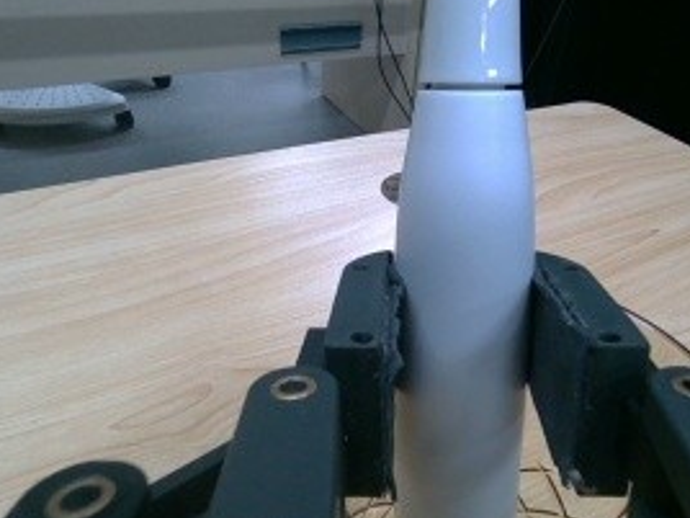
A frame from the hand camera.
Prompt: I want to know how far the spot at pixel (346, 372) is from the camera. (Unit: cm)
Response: Its depth is about 7.5 centimeters.

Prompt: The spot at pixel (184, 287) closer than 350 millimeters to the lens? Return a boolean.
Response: true

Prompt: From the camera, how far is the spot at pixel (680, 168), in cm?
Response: Approximately 39.7 centimeters.

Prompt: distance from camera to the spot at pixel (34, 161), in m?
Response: Maybe 1.525 meters.

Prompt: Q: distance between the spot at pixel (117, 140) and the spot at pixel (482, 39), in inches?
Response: Approximately 66.9 inches.

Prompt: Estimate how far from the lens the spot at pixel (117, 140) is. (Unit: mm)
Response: I'd estimate 1630 millimeters.

